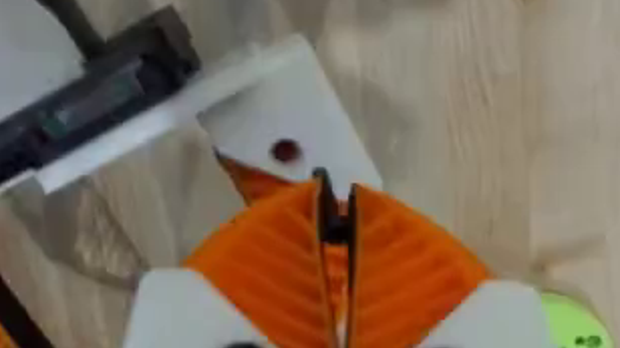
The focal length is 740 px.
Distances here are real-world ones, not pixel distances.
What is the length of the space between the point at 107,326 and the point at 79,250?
0.049 m

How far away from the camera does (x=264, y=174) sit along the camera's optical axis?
227 millimetres

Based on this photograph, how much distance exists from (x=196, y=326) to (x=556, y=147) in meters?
0.324

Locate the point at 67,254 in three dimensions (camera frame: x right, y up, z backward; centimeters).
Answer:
(-13.5, -4.5, -41.5)

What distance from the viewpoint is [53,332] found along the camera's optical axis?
1.399 feet

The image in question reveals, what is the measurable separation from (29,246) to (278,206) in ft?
0.894

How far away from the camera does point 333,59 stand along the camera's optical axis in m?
0.397

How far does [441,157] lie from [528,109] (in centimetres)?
5.6

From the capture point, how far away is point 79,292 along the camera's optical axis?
421 millimetres

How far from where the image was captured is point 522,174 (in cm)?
42.4

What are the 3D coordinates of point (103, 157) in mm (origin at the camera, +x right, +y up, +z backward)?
(-57, 4, -205)

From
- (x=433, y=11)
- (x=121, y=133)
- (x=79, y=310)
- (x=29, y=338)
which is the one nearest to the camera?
(x=121, y=133)

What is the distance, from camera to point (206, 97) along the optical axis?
20.3cm

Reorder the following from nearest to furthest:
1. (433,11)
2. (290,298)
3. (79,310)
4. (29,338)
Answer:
1. (290,298)
2. (29,338)
3. (433,11)
4. (79,310)

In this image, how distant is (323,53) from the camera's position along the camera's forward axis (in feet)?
1.298

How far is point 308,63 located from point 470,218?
0.798ft

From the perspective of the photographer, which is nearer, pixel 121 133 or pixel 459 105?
pixel 121 133

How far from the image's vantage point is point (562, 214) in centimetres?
43.3

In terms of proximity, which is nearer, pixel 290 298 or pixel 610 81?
pixel 290 298

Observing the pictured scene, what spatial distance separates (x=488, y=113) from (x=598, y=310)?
148 millimetres

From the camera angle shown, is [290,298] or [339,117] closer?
[290,298]

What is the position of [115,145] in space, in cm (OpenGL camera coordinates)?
(-5.3, 0.8, -20.4)

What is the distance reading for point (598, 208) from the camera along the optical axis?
0.434 metres
